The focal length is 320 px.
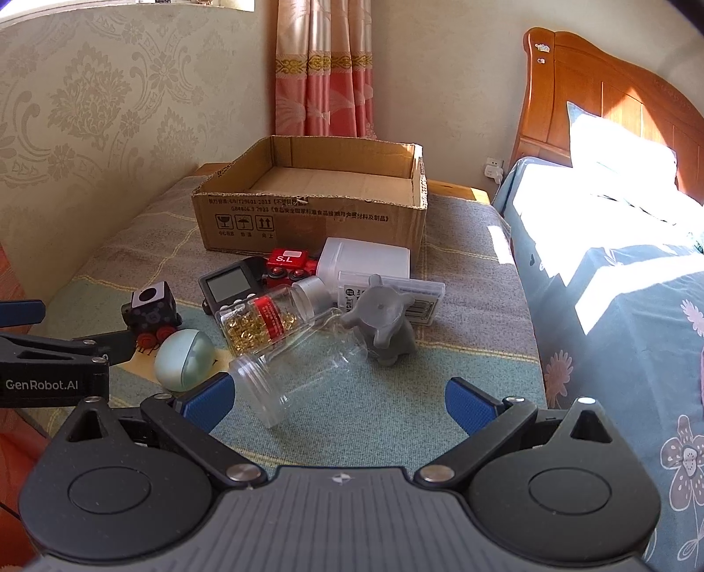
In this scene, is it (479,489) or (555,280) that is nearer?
(479,489)

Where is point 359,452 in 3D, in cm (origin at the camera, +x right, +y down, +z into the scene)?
(1.3, 10.5, 21.2)

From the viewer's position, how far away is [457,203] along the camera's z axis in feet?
1.591

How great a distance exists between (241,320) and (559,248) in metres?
0.886

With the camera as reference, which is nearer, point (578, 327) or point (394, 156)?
point (394, 156)

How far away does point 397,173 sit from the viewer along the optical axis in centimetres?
51.4

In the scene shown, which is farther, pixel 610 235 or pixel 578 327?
pixel 610 235

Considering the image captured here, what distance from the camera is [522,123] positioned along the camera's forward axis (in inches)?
41.70

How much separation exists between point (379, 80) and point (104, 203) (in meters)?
1.280

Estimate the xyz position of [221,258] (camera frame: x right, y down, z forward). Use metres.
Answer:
(-0.140, -0.051, 0.367)

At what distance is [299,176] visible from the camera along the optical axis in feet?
1.662

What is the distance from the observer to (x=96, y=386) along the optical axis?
11.9cm

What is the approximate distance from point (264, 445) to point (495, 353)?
213 mm

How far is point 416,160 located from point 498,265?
197mm

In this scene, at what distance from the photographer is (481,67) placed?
106.3 cm

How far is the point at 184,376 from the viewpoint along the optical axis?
0.230 meters

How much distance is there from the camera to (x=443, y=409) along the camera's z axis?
236 mm

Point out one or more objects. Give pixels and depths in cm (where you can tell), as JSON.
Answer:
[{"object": "pale green egg-shaped case", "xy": [185, 359], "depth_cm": 23.8}, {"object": "bed", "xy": [616, 286], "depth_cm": 52.5}, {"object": "empty clear jar", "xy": [290, 369]}, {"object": "black toy train", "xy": [152, 310], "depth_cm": 24.8}, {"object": "white plastic box", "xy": [364, 263], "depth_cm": 29.7}, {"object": "wooden headboard", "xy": [593, 101]}]
